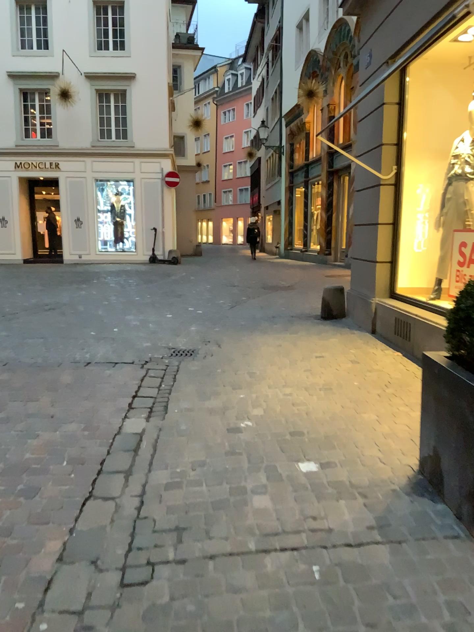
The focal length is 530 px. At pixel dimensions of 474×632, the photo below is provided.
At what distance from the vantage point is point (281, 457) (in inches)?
109

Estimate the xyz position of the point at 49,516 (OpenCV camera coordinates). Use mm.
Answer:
(-798, 885, 2248)

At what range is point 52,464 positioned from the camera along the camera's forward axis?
2707mm

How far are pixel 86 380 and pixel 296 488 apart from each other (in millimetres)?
2262

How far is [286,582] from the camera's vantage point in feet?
5.94

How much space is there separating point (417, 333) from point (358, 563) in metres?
3.22

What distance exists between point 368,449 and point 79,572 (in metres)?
1.58

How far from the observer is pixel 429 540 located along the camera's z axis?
2.01 metres

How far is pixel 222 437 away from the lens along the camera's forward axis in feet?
9.98

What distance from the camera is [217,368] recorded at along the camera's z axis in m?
4.45

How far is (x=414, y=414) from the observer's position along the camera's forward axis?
3.30 m

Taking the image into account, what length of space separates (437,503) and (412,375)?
1.97 meters

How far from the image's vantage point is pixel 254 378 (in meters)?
4.16

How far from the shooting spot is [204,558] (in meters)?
1.96

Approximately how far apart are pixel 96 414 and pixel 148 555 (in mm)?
1554

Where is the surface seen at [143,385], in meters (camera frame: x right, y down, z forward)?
(-0.71, 0.58, 4.03)

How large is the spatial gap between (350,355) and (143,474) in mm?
2609

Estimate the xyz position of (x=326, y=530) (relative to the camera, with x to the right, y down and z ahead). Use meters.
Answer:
(0.36, 0.88, 2.09)
